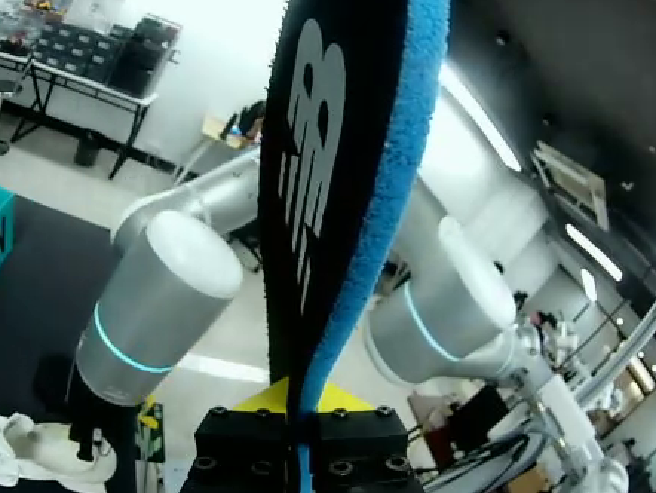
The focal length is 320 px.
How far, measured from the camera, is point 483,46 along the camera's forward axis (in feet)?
8.466

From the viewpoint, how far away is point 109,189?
6.809ft

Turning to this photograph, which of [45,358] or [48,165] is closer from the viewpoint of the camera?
[45,358]

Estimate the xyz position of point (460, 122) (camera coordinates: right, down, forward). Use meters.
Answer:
(1.744, -1.615, 3.604)

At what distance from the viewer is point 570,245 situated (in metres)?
5.395

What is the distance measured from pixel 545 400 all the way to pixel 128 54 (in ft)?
9.708

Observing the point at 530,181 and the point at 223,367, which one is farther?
the point at 530,181

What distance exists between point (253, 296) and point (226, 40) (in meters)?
2.243

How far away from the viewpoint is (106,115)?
7.328 feet

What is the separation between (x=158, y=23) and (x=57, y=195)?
1.548m

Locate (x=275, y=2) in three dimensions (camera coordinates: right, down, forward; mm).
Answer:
(-424, -2224, 2178)

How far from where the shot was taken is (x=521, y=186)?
4260 millimetres

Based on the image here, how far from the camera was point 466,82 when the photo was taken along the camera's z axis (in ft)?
9.215

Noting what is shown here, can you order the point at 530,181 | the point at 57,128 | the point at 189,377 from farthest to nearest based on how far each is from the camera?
the point at 530,181 → the point at 57,128 → the point at 189,377

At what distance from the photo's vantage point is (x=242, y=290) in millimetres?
2242

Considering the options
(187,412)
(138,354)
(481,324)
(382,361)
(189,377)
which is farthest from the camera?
(189,377)

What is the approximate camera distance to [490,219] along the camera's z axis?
4.466 m

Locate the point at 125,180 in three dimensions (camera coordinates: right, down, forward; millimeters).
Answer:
(-1771, -608, 2308)

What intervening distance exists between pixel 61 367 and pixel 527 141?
4.624m

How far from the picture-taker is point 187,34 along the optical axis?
209.9 centimetres

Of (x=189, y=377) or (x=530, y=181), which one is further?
(x=530, y=181)

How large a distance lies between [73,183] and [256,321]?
5.976 ft

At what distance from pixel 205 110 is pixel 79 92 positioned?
1.340m
